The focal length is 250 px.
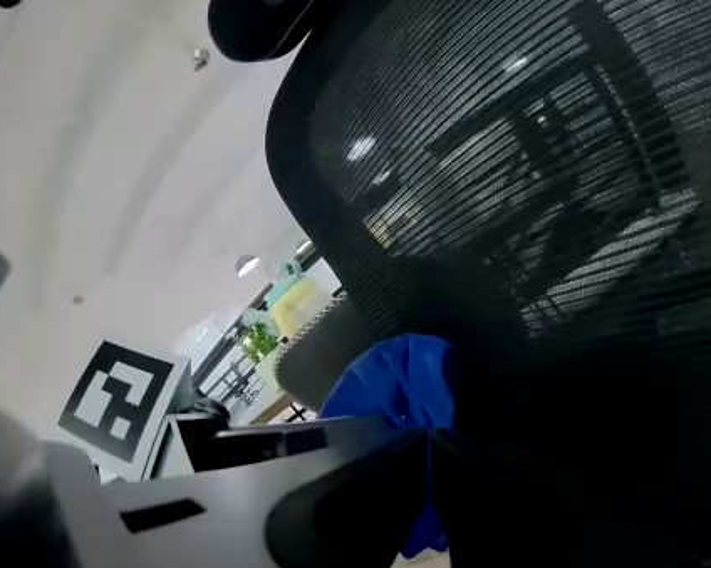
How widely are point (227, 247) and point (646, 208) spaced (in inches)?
265.14

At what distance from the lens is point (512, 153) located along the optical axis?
0.10 metres

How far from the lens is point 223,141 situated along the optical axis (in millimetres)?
3604

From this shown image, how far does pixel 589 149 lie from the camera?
0.242ft

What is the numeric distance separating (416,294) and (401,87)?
13.5cm

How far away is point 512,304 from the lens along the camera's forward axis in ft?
0.41

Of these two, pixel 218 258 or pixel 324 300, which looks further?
pixel 218 258

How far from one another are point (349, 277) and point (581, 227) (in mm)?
178

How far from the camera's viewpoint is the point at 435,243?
0.15 meters

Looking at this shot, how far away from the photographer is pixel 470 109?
0.362 feet

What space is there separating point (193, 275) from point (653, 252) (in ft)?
22.16

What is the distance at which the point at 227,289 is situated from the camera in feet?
22.11

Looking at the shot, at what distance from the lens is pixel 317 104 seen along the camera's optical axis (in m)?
0.19

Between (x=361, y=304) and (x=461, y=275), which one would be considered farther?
(x=361, y=304)

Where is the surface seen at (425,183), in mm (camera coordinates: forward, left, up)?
(145, -39, 61)

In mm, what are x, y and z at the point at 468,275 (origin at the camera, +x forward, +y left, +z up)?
(143, -67, 6)

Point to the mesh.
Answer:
(643, 181)

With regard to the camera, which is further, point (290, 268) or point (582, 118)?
point (290, 268)
